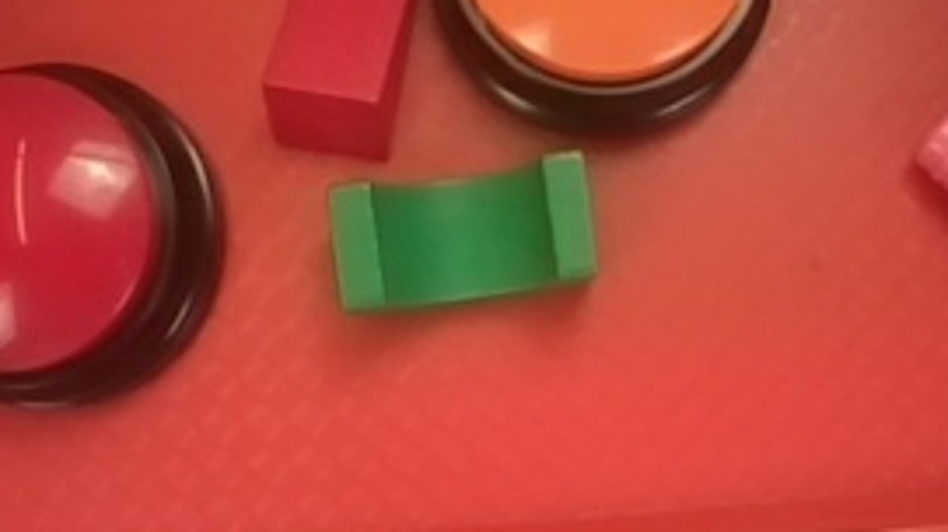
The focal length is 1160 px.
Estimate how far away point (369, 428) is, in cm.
29.5
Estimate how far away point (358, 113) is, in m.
0.29
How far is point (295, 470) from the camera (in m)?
0.29
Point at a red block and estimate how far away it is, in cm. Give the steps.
Location: (348, 26)
Edge pixels: (286, 18), (406, 42)
Apparent size = √((406 − 286)² + (42 − 18)²) = 122 px
Real size ≈ 3.1 cm
Depth = focal length × real size / apparent size = 1160 × 3.1 / 122 = 29.5 cm
